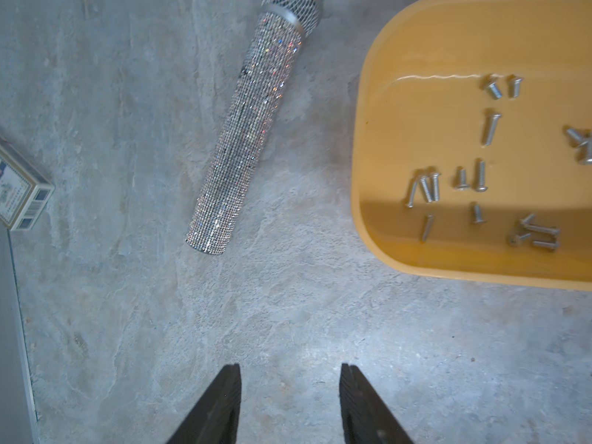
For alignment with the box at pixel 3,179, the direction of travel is left.
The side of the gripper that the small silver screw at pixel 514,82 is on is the right.
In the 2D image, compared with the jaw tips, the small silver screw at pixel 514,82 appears higher.
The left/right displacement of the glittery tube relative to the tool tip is 0.015 m left.
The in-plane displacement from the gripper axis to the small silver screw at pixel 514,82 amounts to 0.176 m right and 0.097 m up.
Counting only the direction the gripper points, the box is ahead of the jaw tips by 0.184 m.
